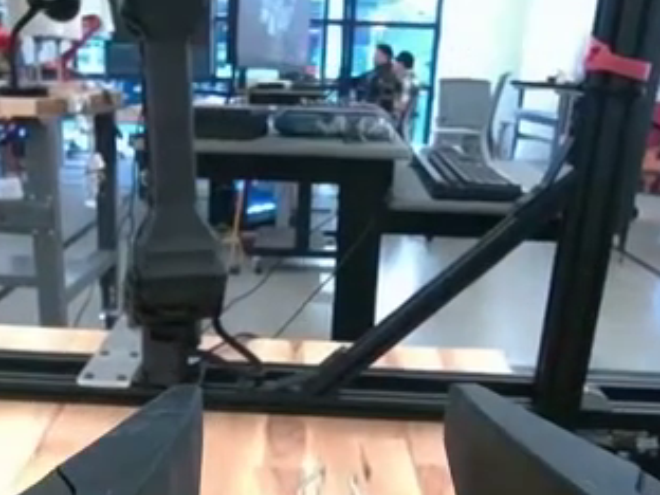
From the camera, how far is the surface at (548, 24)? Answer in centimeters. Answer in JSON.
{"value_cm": 463.3}

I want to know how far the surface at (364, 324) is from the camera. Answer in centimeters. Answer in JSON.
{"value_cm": 120.5}

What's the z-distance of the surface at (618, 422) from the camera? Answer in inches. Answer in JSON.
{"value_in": 25.1}

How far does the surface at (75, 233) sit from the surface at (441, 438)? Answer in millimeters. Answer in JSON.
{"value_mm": 1853}

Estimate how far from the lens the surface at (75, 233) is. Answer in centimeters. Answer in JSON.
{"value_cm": 219.3}

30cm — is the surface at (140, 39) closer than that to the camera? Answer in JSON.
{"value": false}

